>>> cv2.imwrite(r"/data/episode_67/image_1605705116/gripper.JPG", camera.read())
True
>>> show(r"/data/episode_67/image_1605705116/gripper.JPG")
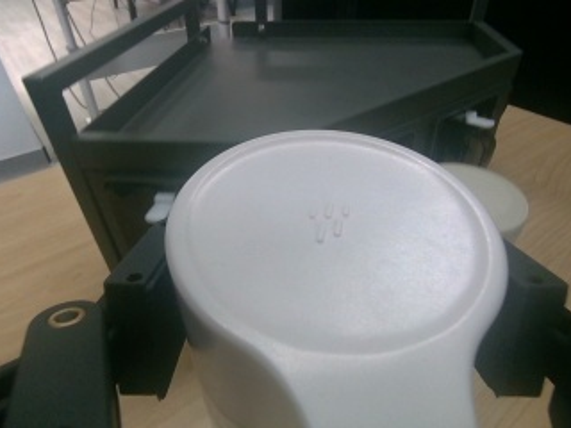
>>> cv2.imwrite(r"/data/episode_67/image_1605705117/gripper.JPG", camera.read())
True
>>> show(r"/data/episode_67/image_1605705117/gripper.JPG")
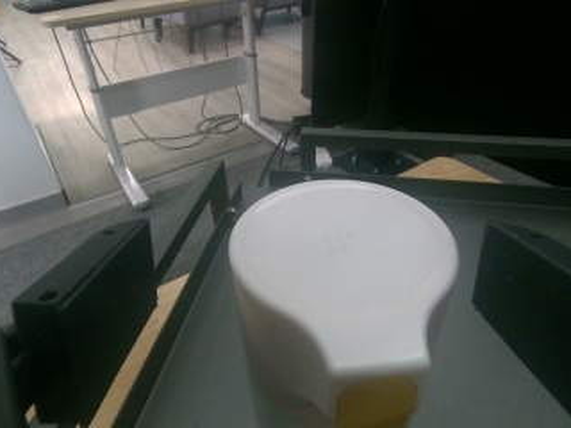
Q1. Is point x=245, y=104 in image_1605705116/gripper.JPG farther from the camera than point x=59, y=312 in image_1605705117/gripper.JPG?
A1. yes

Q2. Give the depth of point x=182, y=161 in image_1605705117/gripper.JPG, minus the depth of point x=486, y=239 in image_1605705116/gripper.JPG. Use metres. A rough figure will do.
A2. 1.91 metres

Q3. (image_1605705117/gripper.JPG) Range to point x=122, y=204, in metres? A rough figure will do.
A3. 1.70 metres

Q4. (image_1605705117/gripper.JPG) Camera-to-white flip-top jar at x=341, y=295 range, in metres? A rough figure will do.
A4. 0.08 metres

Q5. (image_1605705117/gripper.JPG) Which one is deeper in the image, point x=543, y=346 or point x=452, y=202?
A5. point x=452, y=202

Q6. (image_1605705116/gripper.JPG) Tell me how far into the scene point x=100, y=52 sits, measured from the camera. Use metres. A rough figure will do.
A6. 0.21 metres

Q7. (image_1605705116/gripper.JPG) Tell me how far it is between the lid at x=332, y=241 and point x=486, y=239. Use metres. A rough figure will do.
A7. 0.03 metres

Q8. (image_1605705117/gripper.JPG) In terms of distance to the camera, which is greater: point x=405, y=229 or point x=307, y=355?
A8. point x=405, y=229

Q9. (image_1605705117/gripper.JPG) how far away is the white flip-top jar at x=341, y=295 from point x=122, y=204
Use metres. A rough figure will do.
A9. 1.78 metres

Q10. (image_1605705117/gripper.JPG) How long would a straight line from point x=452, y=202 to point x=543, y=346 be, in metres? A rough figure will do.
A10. 0.25 metres

